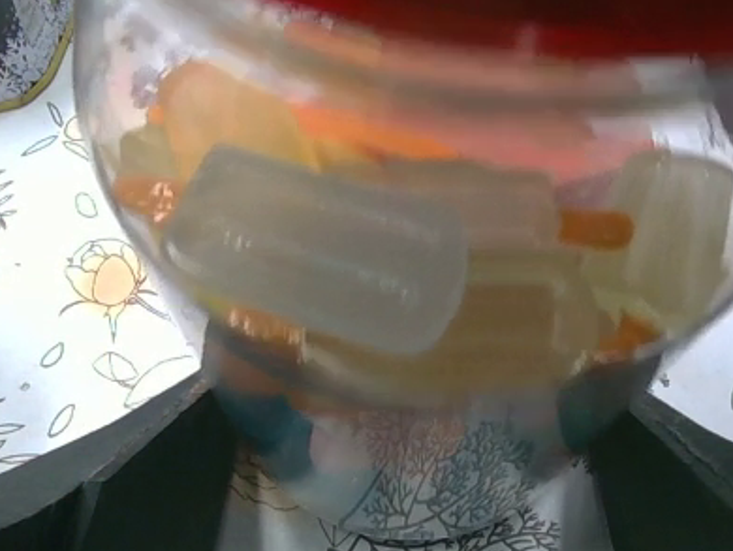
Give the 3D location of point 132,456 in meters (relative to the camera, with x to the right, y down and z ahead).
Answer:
(-0.030, 0.024, 0.098)

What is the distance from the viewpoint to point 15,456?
0.151m

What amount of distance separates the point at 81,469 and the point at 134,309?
78mm

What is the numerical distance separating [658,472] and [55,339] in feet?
0.415

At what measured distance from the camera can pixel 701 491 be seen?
0.283ft

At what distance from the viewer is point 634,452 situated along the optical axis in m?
0.114

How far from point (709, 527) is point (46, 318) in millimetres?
140

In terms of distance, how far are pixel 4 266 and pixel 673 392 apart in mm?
152

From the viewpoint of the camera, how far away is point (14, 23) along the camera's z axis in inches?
7.37

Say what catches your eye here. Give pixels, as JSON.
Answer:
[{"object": "clear jar", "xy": [435, 271]}]

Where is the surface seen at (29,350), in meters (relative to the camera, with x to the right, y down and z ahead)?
(-0.072, 0.016, 0.163)

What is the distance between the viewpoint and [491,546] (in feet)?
0.447

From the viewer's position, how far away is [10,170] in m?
0.190

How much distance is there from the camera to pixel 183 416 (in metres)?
0.117

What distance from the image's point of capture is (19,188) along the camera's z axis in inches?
7.33
